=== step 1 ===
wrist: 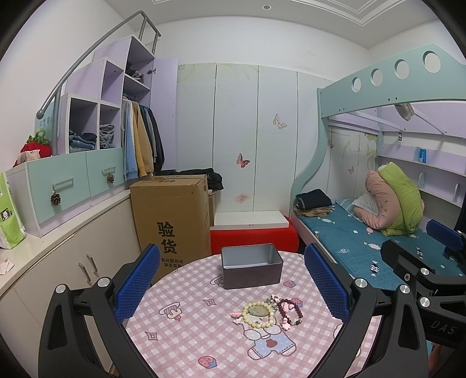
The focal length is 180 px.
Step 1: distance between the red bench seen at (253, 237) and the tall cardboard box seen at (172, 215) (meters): 0.744
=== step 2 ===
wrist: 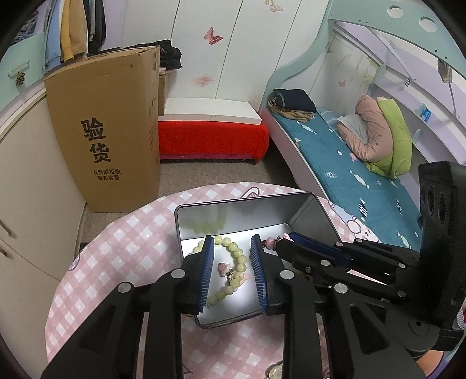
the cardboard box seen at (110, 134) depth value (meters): 0.559
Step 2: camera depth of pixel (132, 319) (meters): 0.052
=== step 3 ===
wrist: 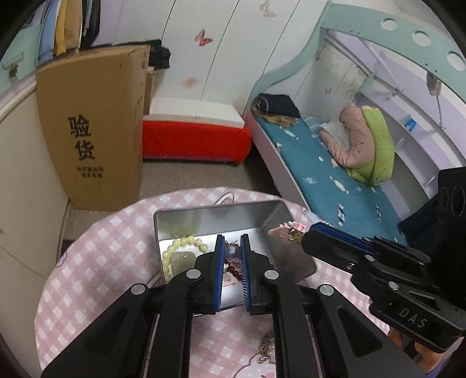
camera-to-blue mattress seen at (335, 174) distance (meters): 1.098
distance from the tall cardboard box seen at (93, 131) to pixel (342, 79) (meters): 2.007
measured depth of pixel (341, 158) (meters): 1.202
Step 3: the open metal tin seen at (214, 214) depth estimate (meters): 0.182
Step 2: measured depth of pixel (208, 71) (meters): 1.074
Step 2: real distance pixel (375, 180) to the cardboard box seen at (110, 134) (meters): 1.573
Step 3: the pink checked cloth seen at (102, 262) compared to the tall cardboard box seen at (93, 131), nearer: pink checked cloth
